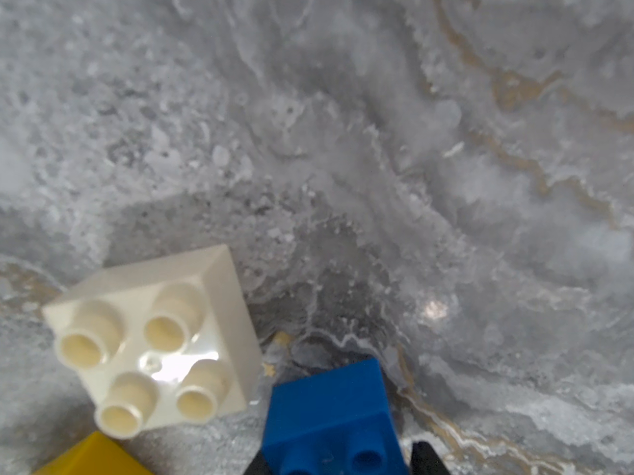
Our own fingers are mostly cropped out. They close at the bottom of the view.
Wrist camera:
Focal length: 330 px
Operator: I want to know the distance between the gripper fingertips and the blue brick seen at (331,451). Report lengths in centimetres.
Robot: About 1.9 cm
